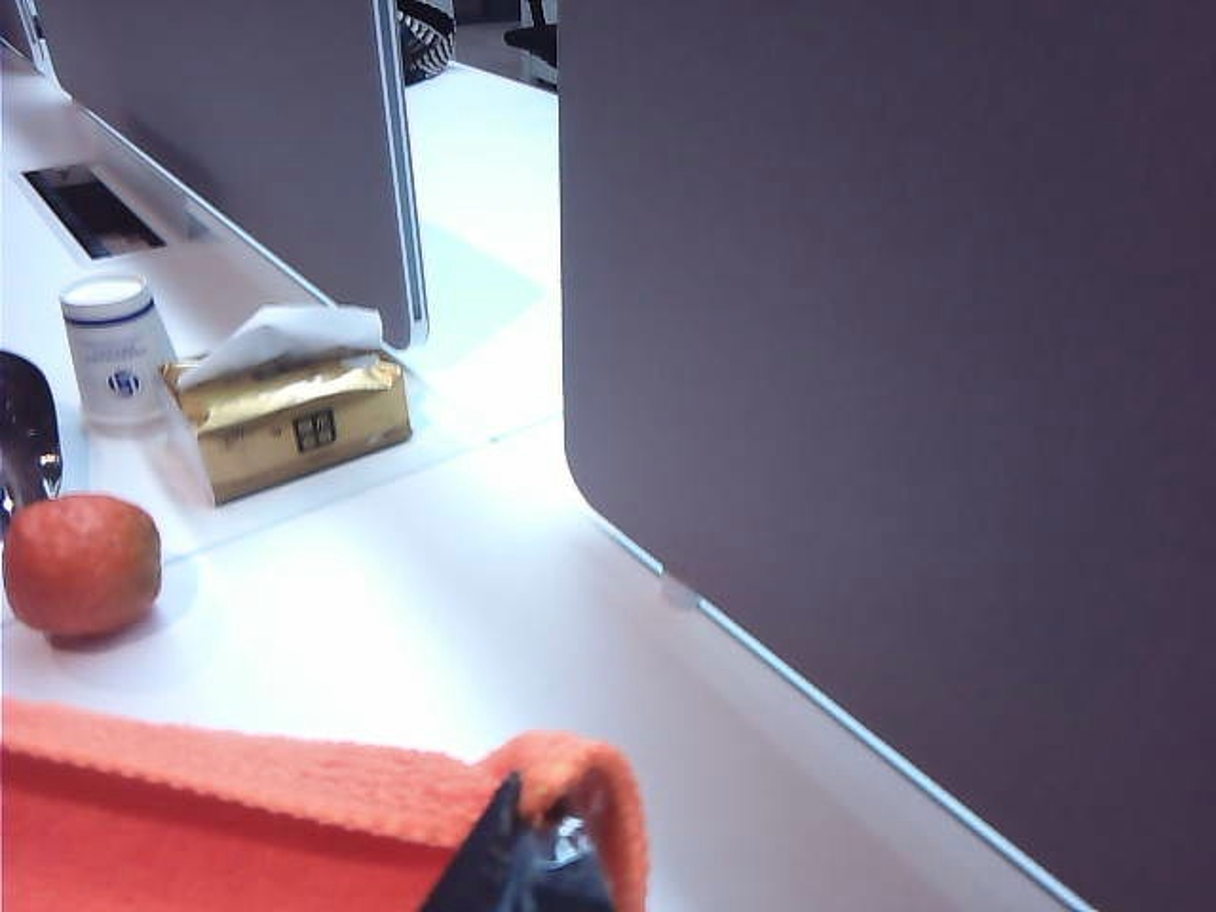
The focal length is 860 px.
If this photo were rotated 90 degrees clockwise, would the white jar end up nearer the bottom or top?
top

From the camera's own point of view, is the white jar toward its left or right?
left

